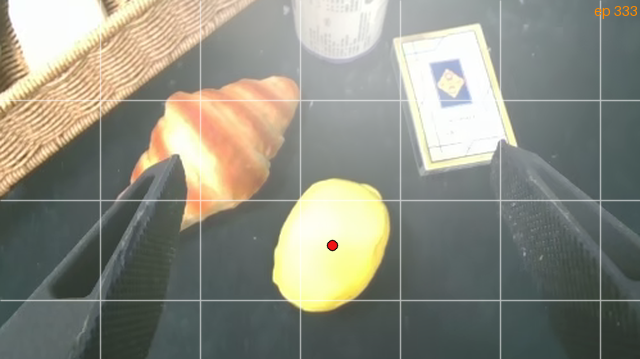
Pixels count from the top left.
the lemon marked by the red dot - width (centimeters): 5.7
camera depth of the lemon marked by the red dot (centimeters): 21.9
